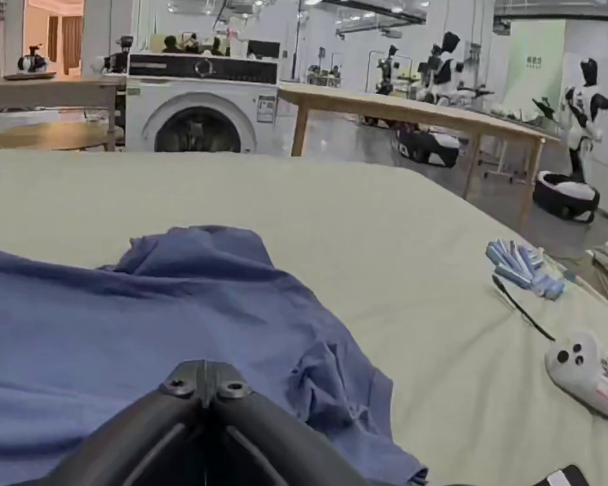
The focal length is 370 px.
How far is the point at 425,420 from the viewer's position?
0.284m

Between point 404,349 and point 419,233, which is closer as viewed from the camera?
point 404,349

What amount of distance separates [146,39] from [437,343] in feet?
24.777

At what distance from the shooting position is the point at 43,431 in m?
0.189

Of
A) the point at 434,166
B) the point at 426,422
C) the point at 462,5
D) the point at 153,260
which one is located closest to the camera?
the point at 426,422

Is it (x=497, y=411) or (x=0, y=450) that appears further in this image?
(x=497, y=411)

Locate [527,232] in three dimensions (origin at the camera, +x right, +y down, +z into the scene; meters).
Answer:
(1.768, -0.036, 2.623)

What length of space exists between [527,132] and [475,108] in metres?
2.485

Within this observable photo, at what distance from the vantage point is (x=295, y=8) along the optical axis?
6852 millimetres

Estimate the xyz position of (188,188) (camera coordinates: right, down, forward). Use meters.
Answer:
(-0.220, -0.106, 0.682)

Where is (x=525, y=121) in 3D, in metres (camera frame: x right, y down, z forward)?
(2.768, -1.325, 3.902)

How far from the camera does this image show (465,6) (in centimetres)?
529.5

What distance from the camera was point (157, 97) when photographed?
1210 mm

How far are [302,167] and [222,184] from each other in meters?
0.292

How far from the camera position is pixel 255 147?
1.428 metres

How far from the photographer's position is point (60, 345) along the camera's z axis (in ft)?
0.851

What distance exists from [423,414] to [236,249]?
0.831 ft

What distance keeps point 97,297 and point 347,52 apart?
26.278 feet

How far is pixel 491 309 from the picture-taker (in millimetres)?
459

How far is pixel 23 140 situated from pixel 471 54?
669.8 cm

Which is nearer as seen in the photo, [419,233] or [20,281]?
[20,281]

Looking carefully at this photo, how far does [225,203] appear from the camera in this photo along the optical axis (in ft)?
2.090

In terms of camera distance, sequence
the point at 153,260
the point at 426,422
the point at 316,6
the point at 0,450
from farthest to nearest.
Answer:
the point at 316,6 → the point at 153,260 → the point at 426,422 → the point at 0,450
